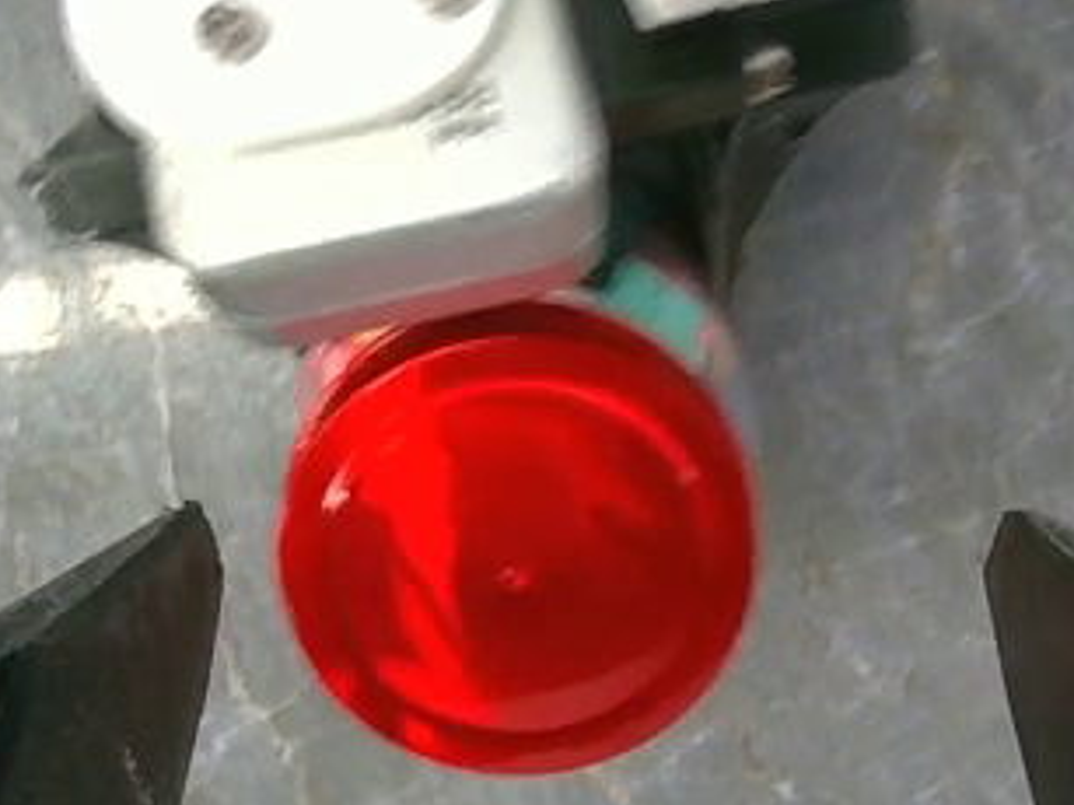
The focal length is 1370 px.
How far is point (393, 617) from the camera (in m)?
0.175
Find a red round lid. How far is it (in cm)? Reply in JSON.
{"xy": [516, 519], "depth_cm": 17.3}
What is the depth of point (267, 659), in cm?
32.4
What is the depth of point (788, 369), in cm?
31.0
